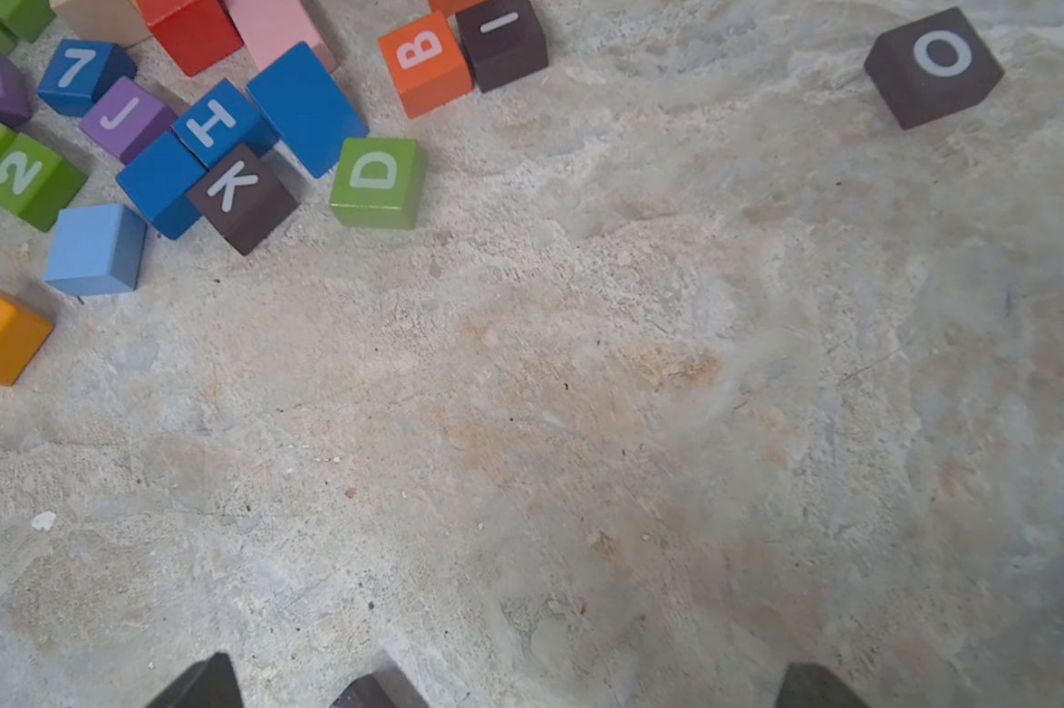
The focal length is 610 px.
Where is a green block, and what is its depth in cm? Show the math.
Position in the image: (382, 168)
Edge pixels: (334, 180), (421, 185)
Size in the image = √((421 - 334)² + (185 - 180)²) = 87 px
Physical size ≈ 3.5 cm
Depth = focal length × physical size / size in the image = 610 × 3.5 / 87 = 24.5 cm
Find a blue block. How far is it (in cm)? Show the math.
Position in the image: (86, 67)
Edge pixels: (42, 101), (116, 45)
Size in the image = √((116 - 42)² + (101 - 45)²) = 93 px
Physical size ≈ 4.1 cm
Depth = focal length × physical size / size in the image = 610 × 4.1 / 93 = 26.9 cm
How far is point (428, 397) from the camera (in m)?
0.223
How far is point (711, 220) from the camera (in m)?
0.227
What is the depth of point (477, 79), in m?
0.255
